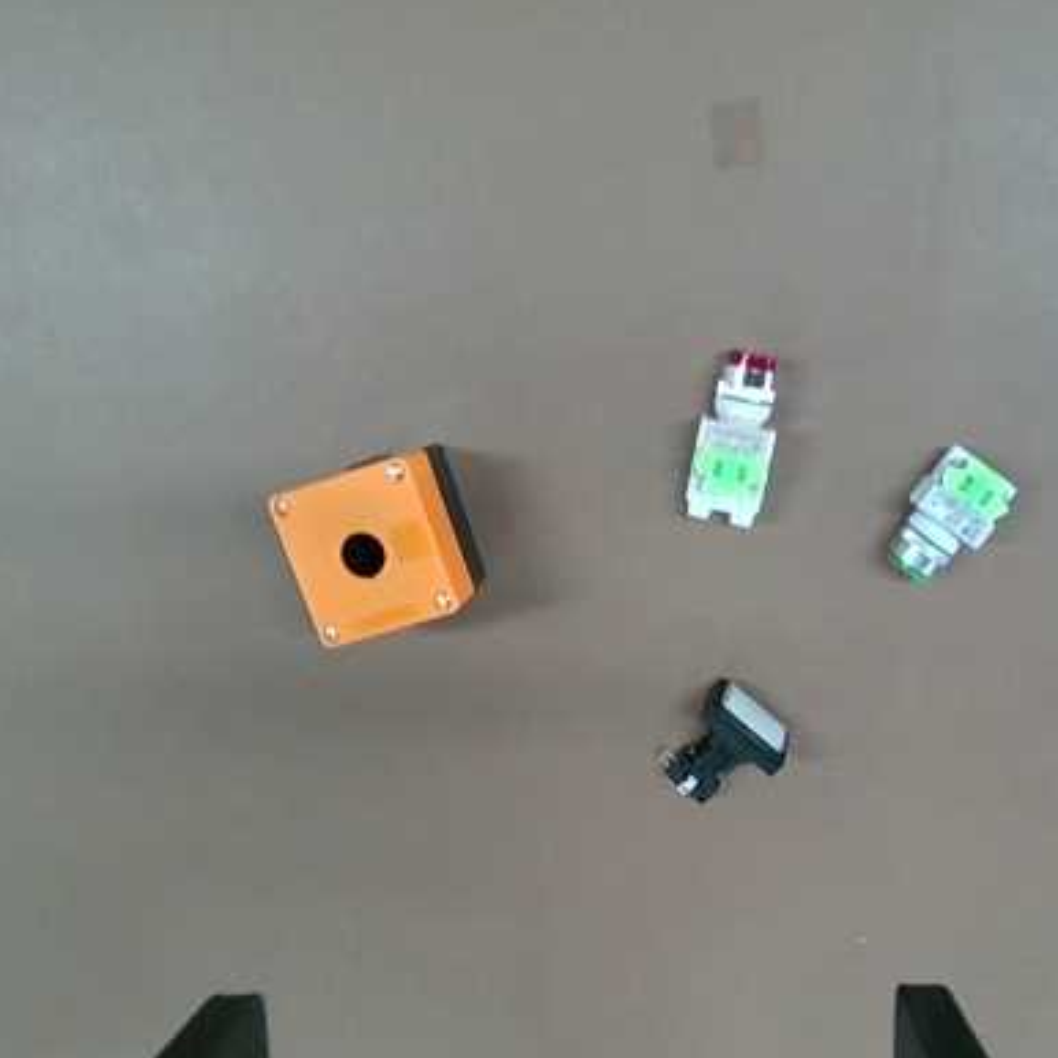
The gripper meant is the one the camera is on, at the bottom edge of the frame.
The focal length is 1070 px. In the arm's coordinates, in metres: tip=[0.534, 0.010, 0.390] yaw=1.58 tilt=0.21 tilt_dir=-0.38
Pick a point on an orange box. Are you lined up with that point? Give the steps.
Orange box: at (376, 538)
Where the gripper would land: (695, 518)
Gap right in the image ≈ -0.146 m
Gap up in the image ≈ 0.003 m
Image right, in the arm's axes = (cos(yaw), sin(yaw)) = (cos(1.58), sin(1.58)) = (-0.009, 1.000)
Image up, in the arm's axes = (-sin(yaw), cos(yaw)) = (-1.000, -0.009)
Move = gap right × image right + gap up × image up = -0.146 × (-0.009, 1.000) + 0.003 × (-1.000, -0.009) = (-0.002, -0.146) m
Goal = tip + move = (0.534, 0.010) + (-0.002, -0.146) = (0.532, -0.136) m
Length of the move = √((-0.002)² + (-0.146)²) = 0.146 m
Lined up (within 0.02 m)? 0.146 ≥ 0.02, so no
